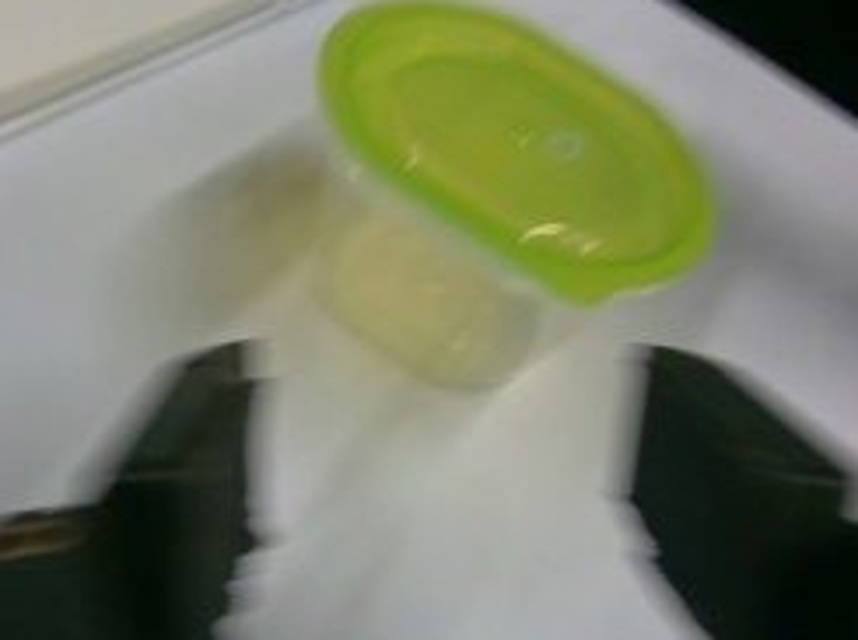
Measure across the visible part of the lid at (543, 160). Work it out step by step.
Physical size: about 10.0 cm
Edges: (338, 27), (697, 259)
Size in the image = sqrt((697 - 338)^2 + (259 - 27)^2) = 427 px
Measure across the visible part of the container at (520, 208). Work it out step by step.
Physical size: about 9.9 cm
Edges: (516, 22), (516, 372)
Size in the image = 372 - 22 = 350 px
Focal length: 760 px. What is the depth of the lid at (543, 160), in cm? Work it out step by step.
Distance from the camera = focal length * physical size / size in the image = 760 * 10.0 / 427 = 17.8 cm
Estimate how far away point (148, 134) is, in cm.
23.1
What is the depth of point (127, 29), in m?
0.238
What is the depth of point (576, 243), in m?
0.168
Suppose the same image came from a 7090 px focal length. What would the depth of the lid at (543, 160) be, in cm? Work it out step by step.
Distance from the camera = focal length * physical size / size in the image = 7090 * 10.0 / 427 = 166.0 cm
